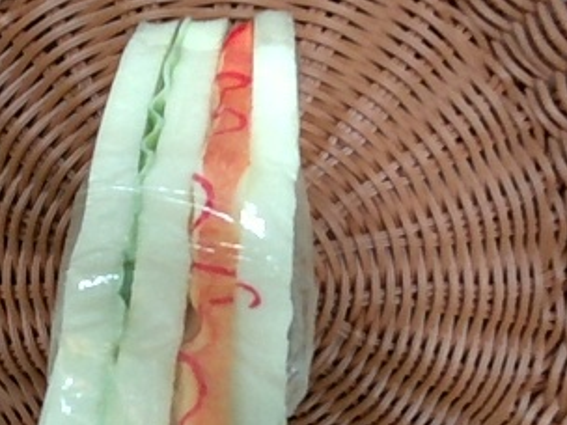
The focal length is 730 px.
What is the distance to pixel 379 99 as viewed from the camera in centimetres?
22.5

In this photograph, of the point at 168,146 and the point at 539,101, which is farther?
the point at 539,101

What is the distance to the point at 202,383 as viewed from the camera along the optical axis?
141mm

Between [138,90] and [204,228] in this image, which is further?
[138,90]

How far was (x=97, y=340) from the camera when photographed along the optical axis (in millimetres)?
145

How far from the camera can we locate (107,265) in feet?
0.507

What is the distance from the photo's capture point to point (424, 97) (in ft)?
0.742

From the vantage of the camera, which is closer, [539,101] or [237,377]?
[237,377]

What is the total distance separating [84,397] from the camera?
5.43 inches

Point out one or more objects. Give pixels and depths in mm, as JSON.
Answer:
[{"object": "sandwich", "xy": [178, 321], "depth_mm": 147}]

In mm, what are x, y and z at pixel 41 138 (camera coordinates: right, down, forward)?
(-76, -23, 223)

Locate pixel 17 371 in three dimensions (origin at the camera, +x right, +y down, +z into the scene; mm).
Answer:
(-91, 55, 239)

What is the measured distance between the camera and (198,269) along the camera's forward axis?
0.154m

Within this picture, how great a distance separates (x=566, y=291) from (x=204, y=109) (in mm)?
139

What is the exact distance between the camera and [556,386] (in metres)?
0.242

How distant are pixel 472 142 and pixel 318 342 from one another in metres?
0.081

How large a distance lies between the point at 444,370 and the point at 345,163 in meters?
0.078

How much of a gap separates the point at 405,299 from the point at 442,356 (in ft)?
0.079
